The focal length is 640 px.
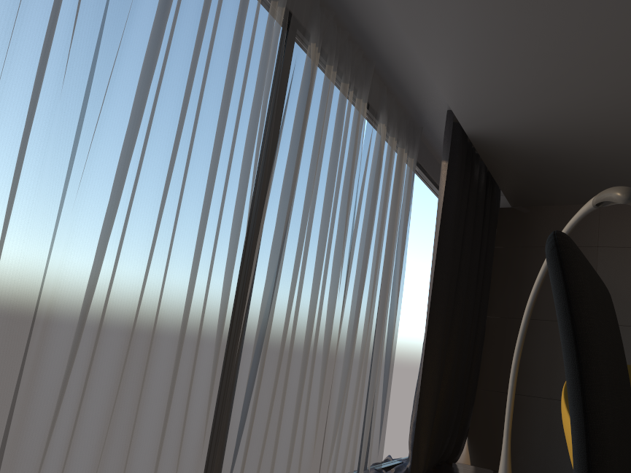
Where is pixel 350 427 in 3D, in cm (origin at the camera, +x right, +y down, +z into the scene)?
(23, 122, 412)

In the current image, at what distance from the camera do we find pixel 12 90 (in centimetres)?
190

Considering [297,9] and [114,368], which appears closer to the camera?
[114,368]

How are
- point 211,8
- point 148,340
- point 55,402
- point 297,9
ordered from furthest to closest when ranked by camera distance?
point 297,9 → point 211,8 → point 148,340 → point 55,402

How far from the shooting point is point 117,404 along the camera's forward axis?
2.34 metres

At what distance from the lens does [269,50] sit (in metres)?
2.98

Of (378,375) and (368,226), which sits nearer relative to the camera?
(368,226)

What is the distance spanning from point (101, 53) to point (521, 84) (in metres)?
2.44

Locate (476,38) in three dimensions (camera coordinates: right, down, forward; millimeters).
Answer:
(835, -1030, 3243)

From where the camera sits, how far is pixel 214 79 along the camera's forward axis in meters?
2.73

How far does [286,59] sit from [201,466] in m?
1.93

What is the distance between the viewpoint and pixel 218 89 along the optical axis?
2.72 m

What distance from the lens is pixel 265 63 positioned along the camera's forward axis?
297 cm

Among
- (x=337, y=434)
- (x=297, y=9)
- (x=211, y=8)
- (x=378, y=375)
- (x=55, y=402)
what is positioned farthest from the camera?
(x=378, y=375)

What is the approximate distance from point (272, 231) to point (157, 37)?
1144mm

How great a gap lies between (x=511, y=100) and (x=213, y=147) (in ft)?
6.86

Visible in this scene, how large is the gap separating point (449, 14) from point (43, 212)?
6.81ft

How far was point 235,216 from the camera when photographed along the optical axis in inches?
112

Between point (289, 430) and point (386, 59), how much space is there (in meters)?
2.31

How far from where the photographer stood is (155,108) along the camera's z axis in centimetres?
239

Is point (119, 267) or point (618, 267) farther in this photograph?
point (618, 267)

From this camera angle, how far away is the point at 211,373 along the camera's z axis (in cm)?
274

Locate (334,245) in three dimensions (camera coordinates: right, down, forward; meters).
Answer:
(0.11, 0.05, 3.82)
